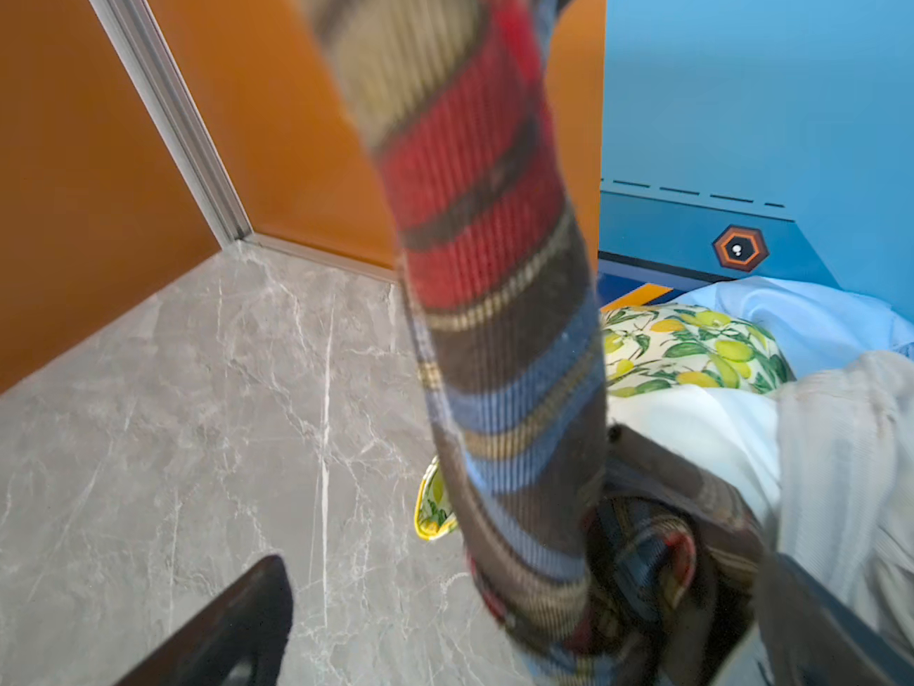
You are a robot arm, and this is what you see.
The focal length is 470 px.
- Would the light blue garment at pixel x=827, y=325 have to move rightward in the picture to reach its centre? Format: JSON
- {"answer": "no"}
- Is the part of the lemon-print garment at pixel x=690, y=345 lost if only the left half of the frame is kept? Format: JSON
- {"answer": "yes"}
